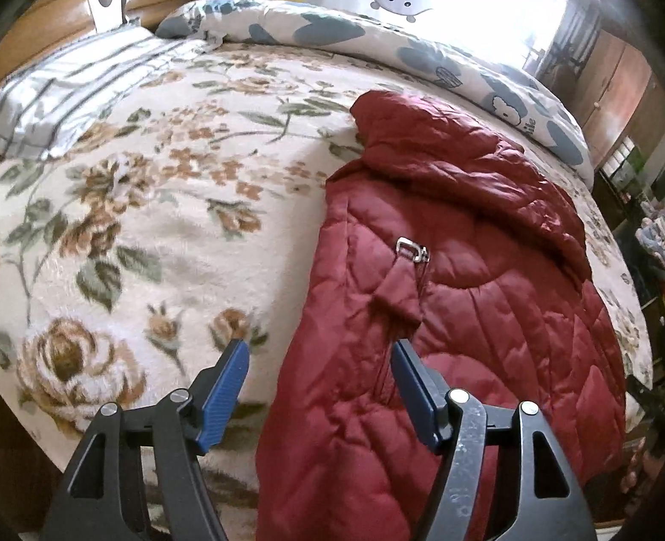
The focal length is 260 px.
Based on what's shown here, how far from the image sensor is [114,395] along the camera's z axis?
11.4 cm

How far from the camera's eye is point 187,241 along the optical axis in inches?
7.93

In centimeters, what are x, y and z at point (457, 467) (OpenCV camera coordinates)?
(3.1, 4.6, 4.4)

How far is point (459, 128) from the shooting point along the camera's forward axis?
0.26 m

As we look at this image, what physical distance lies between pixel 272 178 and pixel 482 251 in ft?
0.76

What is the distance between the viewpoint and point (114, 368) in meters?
0.12

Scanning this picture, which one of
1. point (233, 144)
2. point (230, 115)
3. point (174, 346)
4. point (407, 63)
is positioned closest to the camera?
point (174, 346)

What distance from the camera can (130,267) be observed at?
0.573 ft

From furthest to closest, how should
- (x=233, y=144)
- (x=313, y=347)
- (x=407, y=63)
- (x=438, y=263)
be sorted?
(x=407, y=63) → (x=233, y=144) → (x=438, y=263) → (x=313, y=347)

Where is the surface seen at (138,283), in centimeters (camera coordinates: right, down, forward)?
(-15.6, 1.0, 17.0)

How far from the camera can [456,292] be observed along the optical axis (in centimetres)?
18.9

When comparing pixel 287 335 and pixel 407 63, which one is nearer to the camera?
pixel 287 335

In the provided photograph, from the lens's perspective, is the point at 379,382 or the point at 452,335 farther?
the point at 452,335

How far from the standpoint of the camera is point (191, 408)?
65mm

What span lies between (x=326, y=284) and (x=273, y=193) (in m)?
0.14

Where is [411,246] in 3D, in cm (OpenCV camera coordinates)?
(6.4, -1.9, 20.5)

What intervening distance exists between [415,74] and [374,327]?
0.90m

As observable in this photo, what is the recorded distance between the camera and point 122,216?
7.82 inches

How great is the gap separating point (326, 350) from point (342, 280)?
47mm

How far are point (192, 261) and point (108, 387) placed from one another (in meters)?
0.12

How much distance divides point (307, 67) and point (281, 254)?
1.897 ft

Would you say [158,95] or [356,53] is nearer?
[158,95]

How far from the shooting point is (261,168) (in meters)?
0.28
